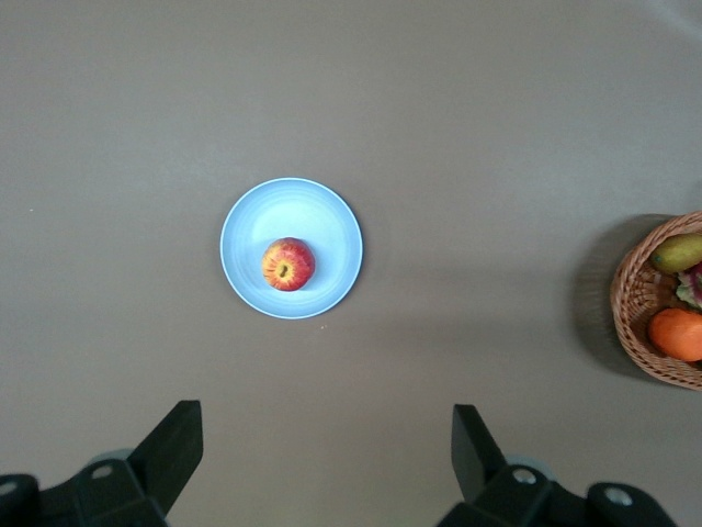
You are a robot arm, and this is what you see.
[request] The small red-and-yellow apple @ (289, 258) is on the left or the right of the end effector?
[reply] For the small red-and-yellow apple @ (289, 258), it's left.
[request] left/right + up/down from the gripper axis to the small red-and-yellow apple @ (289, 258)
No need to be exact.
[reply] Move the gripper 0.08 m to the left and 0.04 m up.
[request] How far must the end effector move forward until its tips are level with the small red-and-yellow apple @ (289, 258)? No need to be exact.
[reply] Roughly 0.40 m.
